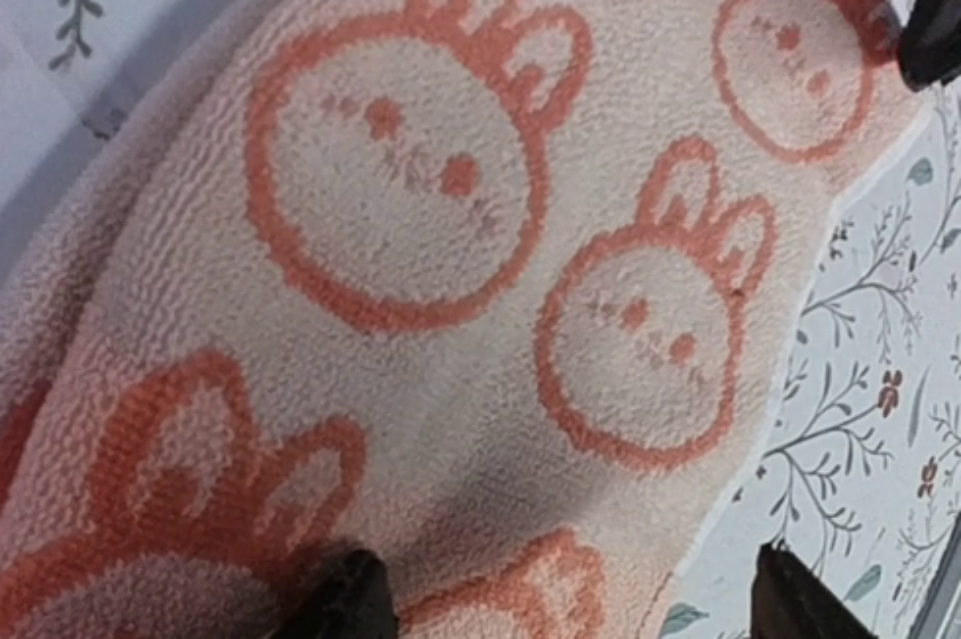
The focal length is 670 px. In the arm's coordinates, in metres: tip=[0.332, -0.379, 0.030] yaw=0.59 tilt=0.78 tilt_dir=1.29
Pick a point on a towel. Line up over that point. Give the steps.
Towel: at (426, 281)
Where the gripper would land: (518, 552)
Offset right in the image ≈ -0.016 m
Offset up in the image ≈ 0.047 m
Image right, in the arm's axes = (cos(yaw), sin(yaw)) = (cos(0.59), sin(0.59)) = (0.831, 0.556)
Image up, in the arm's axes = (-sin(yaw), cos(yaw)) = (-0.556, 0.831)
Move = offset right · image right + offset up · image up = -0.016 · (0.831, 0.556) + 0.047 · (-0.556, 0.831) = (-0.039, 0.030) m
Target = tip + move = (0.332, -0.379) + (-0.039, 0.030) = (0.293, -0.349) m
Length of the move = √((-0.039)² + 0.030²) = 0.049 m
Lined up before moving (within 0.02 m)? 0.049 ≥ 0.02, so no
